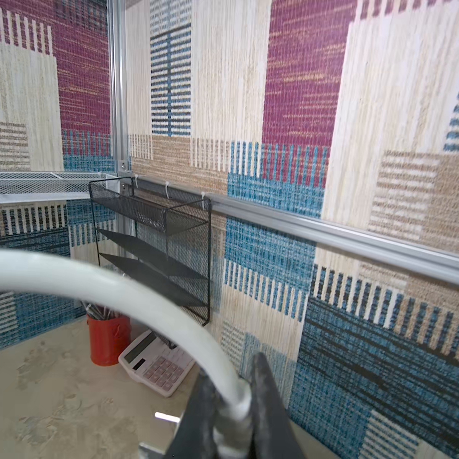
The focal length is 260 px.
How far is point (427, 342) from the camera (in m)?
0.378
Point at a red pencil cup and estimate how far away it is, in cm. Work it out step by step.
Position in the image: (109, 332)
Edge pixels: (108, 319), (109, 365)
Size in the image = sqrt((109 - 108)^2 + (365 - 319)^2) = 46 px
Physical size: about 11.1 cm
Depth = focal length * physical size / size in the image = 260 * 11.1 / 46 = 62.7 cm
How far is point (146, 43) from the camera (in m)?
0.658
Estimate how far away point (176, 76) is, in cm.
60.8
